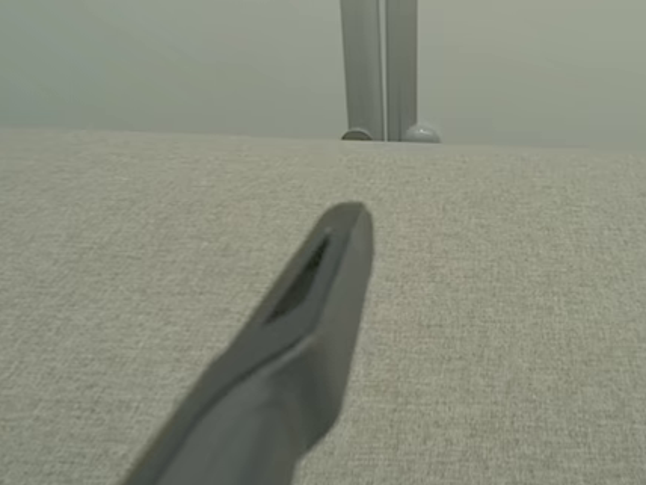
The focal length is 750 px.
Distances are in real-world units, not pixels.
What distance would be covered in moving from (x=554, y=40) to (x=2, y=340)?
1.822 feet

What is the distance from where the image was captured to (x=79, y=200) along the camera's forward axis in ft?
1.382

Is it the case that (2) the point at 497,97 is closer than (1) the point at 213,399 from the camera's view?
No

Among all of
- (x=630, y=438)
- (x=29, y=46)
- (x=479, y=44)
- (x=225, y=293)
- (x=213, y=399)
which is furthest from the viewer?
(x=29, y=46)

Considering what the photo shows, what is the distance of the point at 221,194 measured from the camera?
16.57 inches

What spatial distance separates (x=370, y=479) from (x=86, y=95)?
673 mm

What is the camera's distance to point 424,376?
0.290 m

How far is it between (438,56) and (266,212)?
401 millimetres

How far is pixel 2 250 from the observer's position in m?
0.382

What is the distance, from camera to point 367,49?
29.23 inches

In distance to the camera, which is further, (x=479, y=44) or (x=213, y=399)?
(x=479, y=44)

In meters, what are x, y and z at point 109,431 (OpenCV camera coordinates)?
(-0.070, 0.063, 0.282)

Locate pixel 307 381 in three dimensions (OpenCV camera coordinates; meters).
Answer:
(-0.001, 0.015, 0.088)

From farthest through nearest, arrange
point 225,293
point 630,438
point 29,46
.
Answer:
1. point 29,46
2. point 225,293
3. point 630,438

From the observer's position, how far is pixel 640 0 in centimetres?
64.9

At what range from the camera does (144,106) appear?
0.827m

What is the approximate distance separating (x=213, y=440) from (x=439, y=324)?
0.244 metres

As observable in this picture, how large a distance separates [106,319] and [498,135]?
0.526 m

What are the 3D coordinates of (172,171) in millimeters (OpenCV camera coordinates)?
(-82, -41, 450)

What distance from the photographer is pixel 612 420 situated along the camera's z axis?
10.41 inches

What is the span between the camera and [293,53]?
0.757 meters

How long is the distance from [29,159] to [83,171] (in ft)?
0.138

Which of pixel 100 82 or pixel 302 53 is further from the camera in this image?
pixel 100 82
